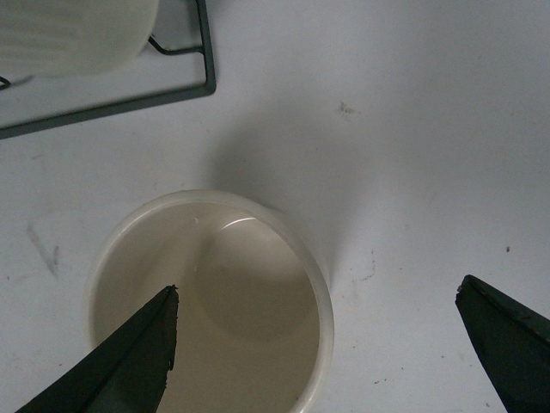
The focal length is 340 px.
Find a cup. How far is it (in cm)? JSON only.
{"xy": [256, 322], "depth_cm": 20.4}
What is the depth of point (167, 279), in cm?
18.3
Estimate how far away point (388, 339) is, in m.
0.19
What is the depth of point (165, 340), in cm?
9.1
